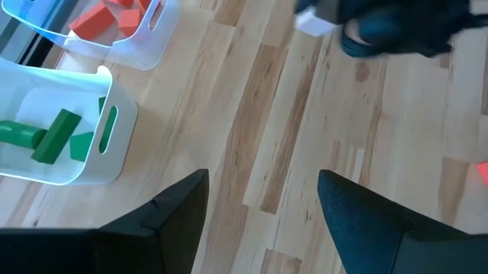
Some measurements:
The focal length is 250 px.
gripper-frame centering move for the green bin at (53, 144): left 26.8 cm; down 6.4 cm
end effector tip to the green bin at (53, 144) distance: 34.4 cm
